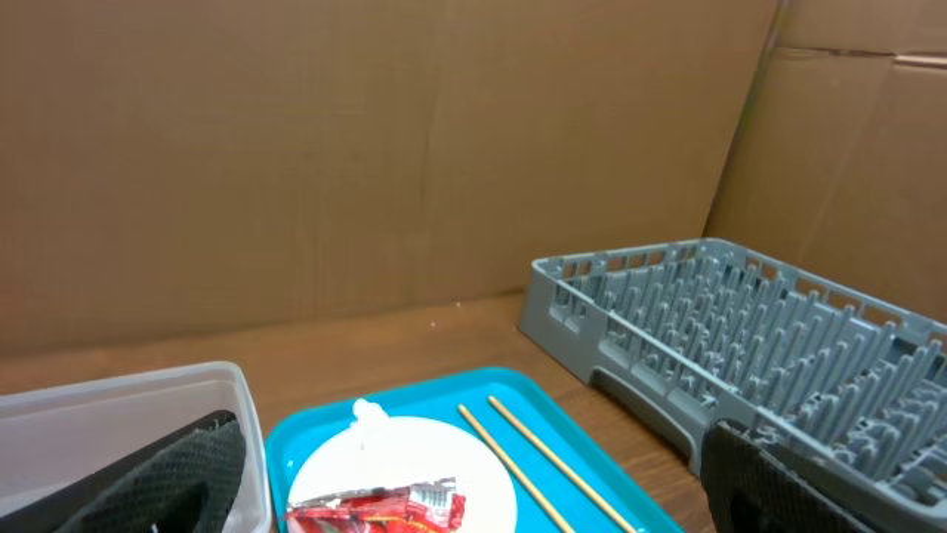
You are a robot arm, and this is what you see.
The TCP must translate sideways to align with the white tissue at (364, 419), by 10.9 cm to the left.
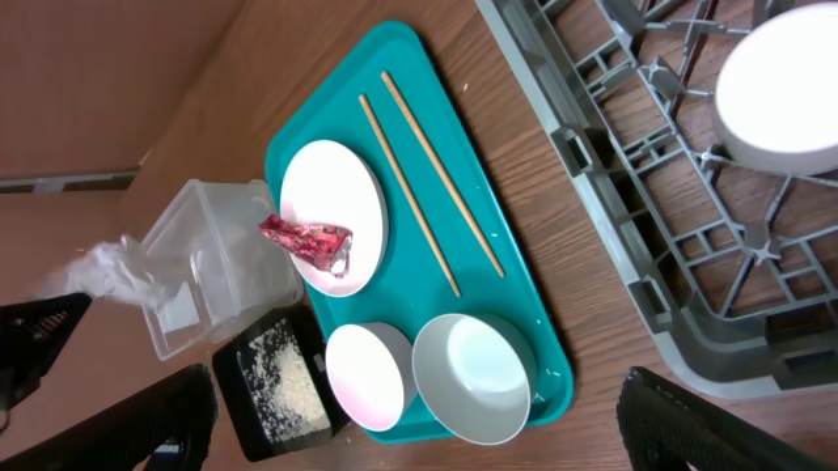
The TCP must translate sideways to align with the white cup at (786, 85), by 14.8 cm to the right.
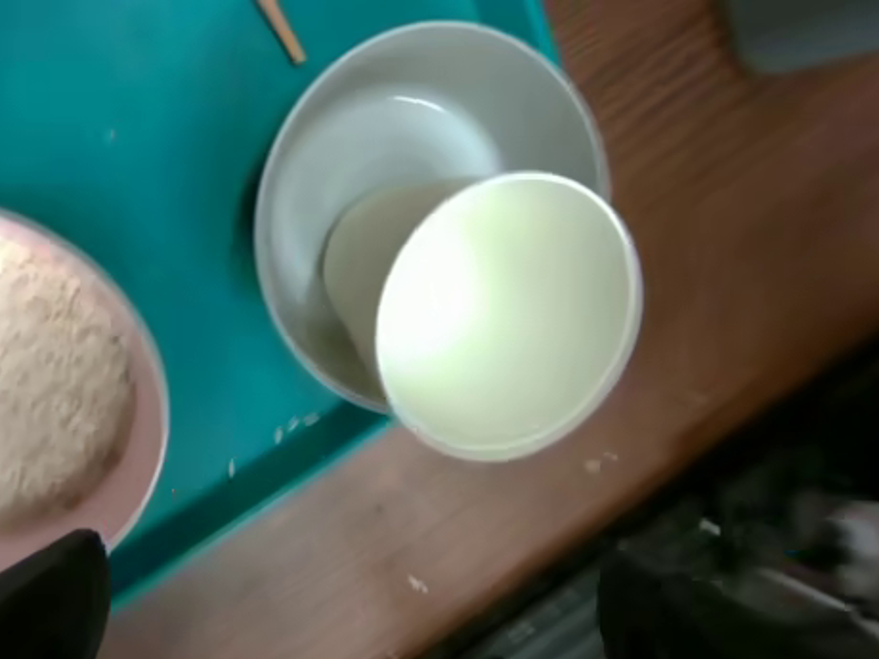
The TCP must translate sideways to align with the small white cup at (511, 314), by 4.2 cm to the right.
